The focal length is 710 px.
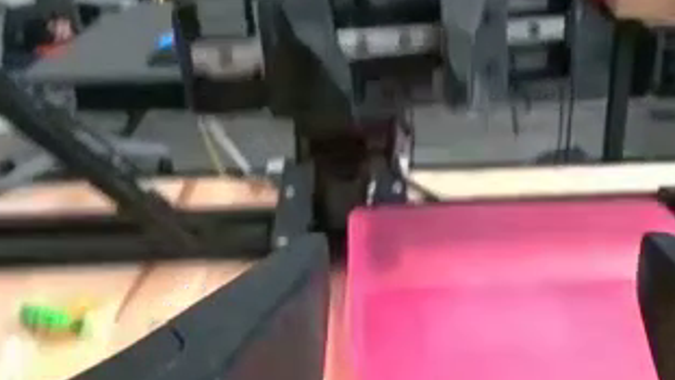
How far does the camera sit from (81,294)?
59.2 cm

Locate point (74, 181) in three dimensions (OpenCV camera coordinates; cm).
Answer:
(-27.6, -1.1, 79.3)

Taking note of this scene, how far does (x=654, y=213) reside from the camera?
543mm

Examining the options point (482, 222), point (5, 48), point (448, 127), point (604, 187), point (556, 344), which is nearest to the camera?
point (556, 344)

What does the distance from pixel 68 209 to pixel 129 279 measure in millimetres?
142

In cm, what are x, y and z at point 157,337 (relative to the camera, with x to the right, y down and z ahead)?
(-1.8, 1.5, 7.5)

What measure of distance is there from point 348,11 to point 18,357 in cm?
35.7

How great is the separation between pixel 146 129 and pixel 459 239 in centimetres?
283.2

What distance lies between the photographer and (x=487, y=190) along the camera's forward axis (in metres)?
0.743

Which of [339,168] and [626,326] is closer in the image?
[626,326]

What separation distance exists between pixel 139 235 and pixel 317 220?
6.09 inches

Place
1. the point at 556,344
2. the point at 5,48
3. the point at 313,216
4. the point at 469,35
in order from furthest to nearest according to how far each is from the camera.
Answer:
1. the point at 5,48
2. the point at 313,216
3. the point at 556,344
4. the point at 469,35

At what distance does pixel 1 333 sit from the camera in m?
0.547

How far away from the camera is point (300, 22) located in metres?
0.294

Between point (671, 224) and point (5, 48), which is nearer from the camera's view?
point (671, 224)

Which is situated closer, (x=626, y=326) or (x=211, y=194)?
(x=626, y=326)

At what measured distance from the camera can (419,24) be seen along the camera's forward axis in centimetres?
31.5

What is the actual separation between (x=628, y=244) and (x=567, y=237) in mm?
51

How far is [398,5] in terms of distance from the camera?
0.315 metres

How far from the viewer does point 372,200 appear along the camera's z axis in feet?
2.038

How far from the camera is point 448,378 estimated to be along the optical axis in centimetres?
46.9

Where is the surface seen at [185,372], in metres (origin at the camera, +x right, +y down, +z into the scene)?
(-0.013, 0.016, 0.067)

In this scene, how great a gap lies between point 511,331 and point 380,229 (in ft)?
0.425
